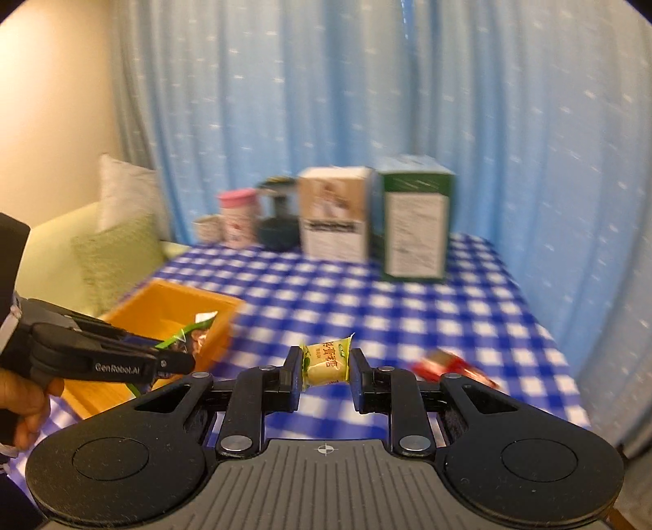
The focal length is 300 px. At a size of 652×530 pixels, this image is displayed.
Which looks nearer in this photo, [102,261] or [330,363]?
[330,363]

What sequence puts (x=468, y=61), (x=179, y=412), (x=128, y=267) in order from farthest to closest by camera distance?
(x=128, y=267), (x=468, y=61), (x=179, y=412)

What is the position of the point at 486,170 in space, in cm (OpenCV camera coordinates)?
(42.0, -29.3, 67.9)

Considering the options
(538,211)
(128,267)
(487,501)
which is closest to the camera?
(487,501)

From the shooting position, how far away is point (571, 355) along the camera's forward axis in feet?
2.523

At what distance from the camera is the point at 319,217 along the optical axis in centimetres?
62.2

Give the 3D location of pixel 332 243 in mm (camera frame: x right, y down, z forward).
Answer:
(14, -82, 639)

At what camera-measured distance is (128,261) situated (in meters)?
1.126

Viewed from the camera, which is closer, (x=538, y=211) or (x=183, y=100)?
(x=538, y=211)

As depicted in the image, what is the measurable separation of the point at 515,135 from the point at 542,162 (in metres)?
0.097

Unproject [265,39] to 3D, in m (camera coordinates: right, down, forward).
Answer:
(-0.192, -0.777, 0.731)

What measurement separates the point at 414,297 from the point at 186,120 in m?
1.207

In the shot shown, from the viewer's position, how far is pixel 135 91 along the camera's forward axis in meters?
1.099

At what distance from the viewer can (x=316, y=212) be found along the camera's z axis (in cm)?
62.0

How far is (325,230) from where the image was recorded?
63.0cm

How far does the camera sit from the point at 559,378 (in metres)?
0.306

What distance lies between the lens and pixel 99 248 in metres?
1.032

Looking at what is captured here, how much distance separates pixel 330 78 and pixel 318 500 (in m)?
0.944

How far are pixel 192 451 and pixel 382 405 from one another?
0.060m

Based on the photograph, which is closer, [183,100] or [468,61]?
[468,61]

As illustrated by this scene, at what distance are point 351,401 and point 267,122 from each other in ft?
2.927

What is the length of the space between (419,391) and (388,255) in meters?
0.467

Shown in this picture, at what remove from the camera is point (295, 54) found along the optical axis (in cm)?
72.6
